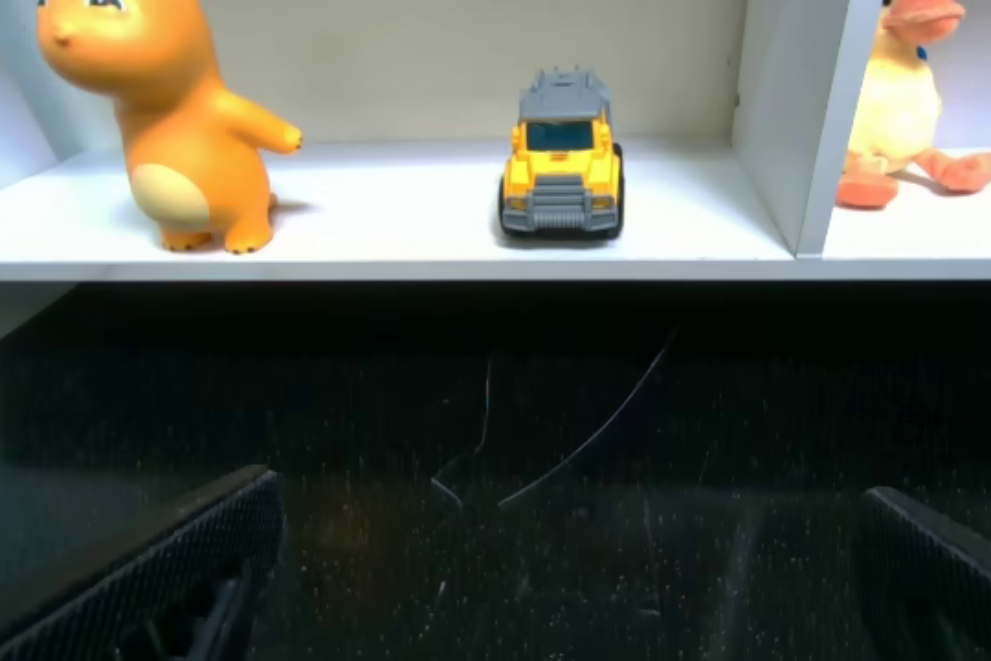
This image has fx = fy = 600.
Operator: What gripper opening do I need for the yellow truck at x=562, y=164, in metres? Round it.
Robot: The breadth of the yellow truck at x=562, y=164 is about 0.05 metres.
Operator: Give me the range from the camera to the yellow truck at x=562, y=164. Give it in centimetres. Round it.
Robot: In camera coordinates, the yellow truck at x=562, y=164 has a depth of 28 centimetres.
